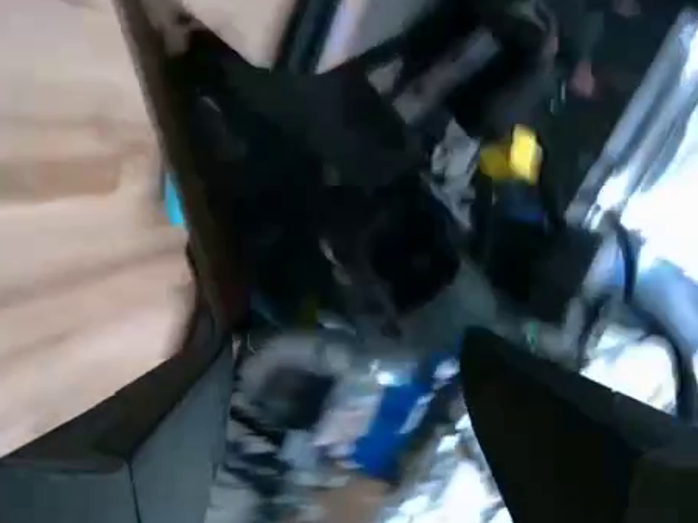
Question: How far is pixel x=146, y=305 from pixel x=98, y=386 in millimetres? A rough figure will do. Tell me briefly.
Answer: My estimate is 106 mm.

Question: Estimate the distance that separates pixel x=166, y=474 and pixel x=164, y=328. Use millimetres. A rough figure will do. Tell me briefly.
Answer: 584 mm or so.

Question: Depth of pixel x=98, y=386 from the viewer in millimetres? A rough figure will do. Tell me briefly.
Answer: Roughly 535 mm from the viewpoint.

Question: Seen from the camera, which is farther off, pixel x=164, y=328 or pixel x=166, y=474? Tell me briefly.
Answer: Pixel x=164, y=328, I'd say.

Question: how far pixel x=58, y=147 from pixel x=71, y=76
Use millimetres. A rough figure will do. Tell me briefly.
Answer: approx 50 mm

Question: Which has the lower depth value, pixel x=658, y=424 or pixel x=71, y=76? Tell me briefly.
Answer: Pixel x=658, y=424, by the look of it.

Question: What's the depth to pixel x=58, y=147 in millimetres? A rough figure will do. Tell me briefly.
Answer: Its depth is about 330 mm.

